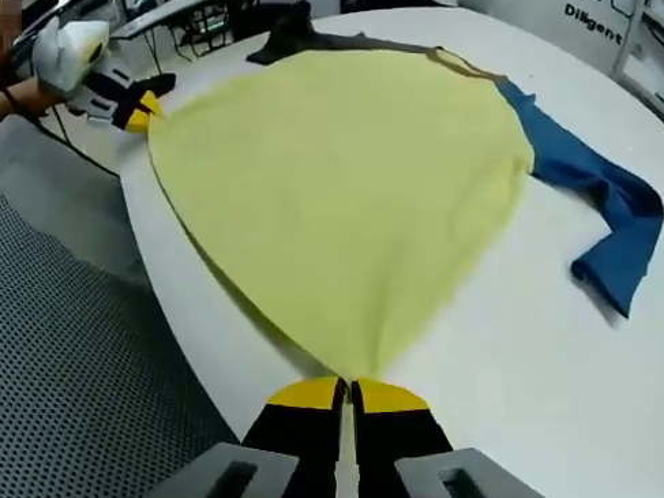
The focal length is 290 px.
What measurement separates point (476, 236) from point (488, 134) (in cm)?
13.1

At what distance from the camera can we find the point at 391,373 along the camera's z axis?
137mm

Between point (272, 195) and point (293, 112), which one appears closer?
point (272, 195)

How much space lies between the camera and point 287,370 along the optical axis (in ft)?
0.46

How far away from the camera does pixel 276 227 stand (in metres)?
0.19

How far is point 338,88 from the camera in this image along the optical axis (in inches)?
11.37

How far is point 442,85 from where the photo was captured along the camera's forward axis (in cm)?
29.0

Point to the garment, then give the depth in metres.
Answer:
[342, 191], 0.201 metres

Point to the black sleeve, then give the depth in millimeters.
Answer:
[300,37], 367 millimeters

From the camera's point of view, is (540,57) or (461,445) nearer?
(461,445)

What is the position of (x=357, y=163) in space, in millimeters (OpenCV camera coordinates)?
(20, -67, 216)

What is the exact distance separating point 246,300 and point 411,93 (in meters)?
0.27

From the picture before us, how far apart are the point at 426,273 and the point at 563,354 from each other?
108mm

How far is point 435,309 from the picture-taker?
0.500 feet

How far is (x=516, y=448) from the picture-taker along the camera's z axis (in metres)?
0.10

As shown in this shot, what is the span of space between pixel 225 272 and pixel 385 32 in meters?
0.54

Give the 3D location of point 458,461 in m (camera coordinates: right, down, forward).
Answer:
(0.029, 0.051, 0.050)

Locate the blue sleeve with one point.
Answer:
[606, 197]

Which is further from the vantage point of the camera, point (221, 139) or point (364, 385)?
point (221, 139)

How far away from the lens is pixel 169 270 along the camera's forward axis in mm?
178
